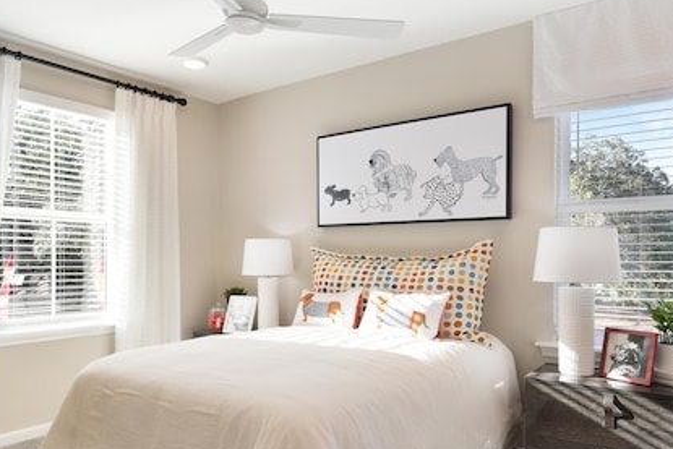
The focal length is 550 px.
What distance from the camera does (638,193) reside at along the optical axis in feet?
9.60

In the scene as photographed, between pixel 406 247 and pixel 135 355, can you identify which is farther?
pixel 406 247

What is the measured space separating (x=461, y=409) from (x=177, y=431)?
1206 mm

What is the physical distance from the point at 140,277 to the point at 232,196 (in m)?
1.13

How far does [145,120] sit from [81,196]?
0.75 metres

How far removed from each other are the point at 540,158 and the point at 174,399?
2361 mm

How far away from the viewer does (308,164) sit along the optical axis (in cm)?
419

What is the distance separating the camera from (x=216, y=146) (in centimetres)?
475

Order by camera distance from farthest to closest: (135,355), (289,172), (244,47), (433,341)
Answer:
(289,172), (244,47), (433,341), (135,355)

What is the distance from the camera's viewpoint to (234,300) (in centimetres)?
412

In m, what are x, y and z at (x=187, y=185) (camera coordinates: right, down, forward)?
(-1.23, -0.32, 4.46)

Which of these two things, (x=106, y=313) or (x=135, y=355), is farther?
(x=106, y=313)

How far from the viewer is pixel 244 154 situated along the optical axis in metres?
4.59

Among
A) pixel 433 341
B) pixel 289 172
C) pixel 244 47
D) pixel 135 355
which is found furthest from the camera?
pixel 289 172

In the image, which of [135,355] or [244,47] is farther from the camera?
[244,47]

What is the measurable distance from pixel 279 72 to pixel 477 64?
1.41 m

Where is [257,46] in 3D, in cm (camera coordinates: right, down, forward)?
(-51, -113, 354)

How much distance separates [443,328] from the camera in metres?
3.02

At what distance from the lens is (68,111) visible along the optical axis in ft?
11.9

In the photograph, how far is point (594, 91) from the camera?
3007 mm

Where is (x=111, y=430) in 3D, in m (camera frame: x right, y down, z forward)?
(-0.89, 0.81, 2.07)

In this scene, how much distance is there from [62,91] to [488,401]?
3.25 m

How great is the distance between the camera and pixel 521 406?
10.1 feet
